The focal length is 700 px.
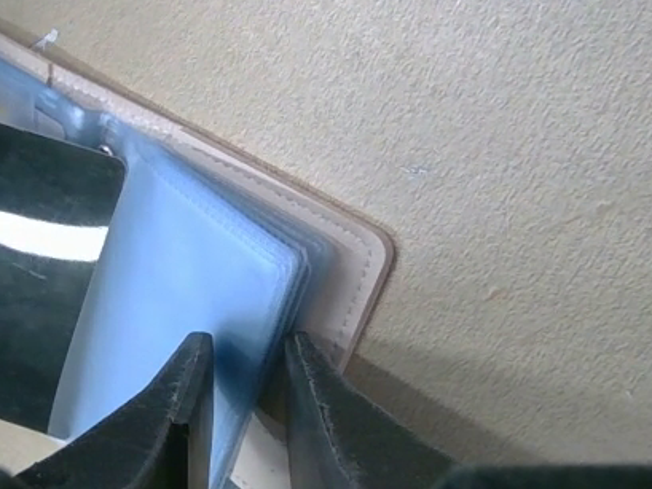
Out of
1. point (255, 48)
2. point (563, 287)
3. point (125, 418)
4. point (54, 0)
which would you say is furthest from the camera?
point (54, 0)

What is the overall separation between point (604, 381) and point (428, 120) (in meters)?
0.056

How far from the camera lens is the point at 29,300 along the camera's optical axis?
17.6 cm

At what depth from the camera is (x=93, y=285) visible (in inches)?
6.79

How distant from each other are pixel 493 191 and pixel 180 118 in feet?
0.243

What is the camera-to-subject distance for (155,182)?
160 mm

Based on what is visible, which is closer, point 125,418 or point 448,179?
point 125,418

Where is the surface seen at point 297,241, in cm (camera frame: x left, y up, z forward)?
(0.7, 0.1, 14.9)

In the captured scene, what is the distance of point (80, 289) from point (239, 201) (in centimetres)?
5.3

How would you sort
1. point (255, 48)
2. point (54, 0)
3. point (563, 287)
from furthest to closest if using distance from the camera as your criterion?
point (54, 0) > point (255, 48) > point (563, 287)

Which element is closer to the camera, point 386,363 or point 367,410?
point 367,410

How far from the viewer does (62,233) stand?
0.171 m

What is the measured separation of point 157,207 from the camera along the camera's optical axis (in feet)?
0.524

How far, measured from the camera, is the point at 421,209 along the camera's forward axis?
5.36 inches

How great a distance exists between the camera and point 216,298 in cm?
15.1

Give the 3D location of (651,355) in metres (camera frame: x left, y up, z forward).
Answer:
(-0.054, -0.019, 0.121)

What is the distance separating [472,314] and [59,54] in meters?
0.123

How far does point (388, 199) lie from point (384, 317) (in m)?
0.024

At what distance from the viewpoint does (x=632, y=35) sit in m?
0.114

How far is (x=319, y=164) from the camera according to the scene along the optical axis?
0.477 ft

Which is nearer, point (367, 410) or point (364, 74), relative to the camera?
point (367, 410)

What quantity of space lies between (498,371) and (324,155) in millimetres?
55

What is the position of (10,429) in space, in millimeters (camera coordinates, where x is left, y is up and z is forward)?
(106, -62, 220)
